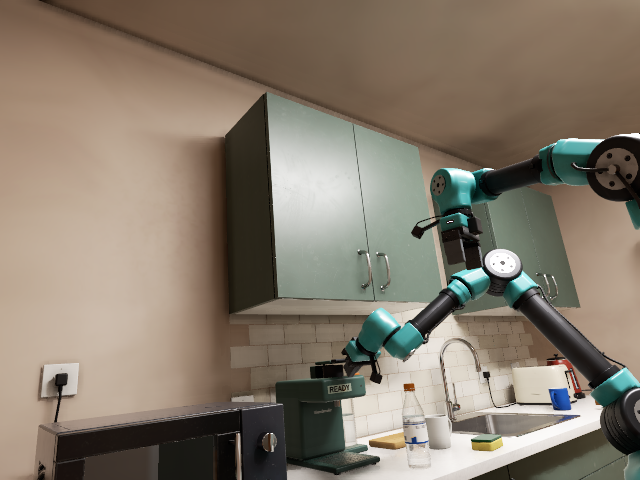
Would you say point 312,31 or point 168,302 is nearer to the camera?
point 168,302

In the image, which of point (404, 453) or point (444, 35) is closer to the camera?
point (404, 453)

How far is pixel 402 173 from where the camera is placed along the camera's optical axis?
1796 mm

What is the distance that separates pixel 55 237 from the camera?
1.235 meters

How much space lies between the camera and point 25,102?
4.230 feet

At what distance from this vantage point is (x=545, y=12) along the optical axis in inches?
64.69

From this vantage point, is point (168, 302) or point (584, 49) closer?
point (168, 302)

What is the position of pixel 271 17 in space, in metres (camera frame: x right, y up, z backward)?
(-0.179, 0.822, -1.553)

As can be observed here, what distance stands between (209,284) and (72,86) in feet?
2.610

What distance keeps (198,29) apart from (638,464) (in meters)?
1.831

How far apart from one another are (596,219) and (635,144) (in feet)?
8.635

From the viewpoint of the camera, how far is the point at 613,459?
1682 mm

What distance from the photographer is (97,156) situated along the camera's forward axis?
137.4 centimetres

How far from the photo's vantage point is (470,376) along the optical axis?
2.212 metres

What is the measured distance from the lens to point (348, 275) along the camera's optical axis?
144.0cm

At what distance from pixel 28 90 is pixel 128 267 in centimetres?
62.6

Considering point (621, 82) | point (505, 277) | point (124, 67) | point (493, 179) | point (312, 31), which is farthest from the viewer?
point (621, 82)

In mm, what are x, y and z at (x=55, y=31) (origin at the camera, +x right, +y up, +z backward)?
(-885, 698, -1407)

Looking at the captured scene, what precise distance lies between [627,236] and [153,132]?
2.887 metres

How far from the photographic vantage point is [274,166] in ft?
4.525

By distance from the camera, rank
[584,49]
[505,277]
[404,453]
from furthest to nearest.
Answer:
[584,49] > [404,453] > [505,277]

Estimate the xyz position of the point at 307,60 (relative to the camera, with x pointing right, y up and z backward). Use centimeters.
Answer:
(-5.3, 76.2, -178.6)

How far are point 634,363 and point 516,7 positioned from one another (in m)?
2.293
